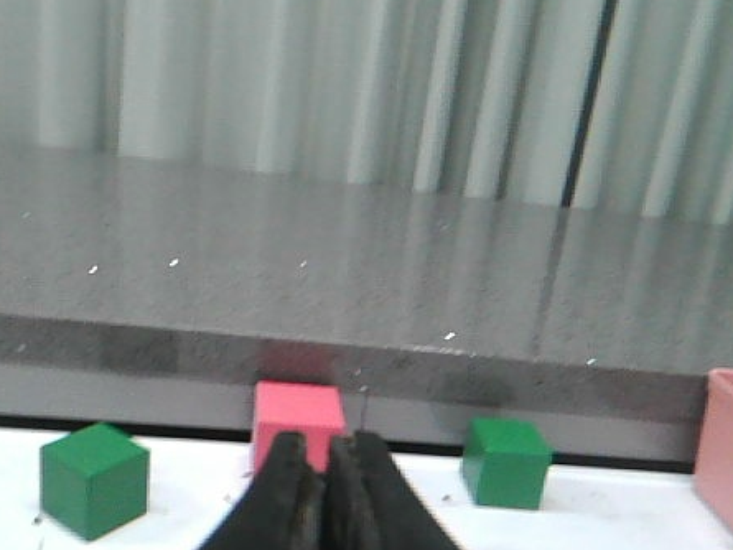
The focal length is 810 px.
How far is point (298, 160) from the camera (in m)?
1.229
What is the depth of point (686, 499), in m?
0.635
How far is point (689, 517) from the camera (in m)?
0.609
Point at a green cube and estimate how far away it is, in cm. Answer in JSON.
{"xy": [94, 470], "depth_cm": 48.4}
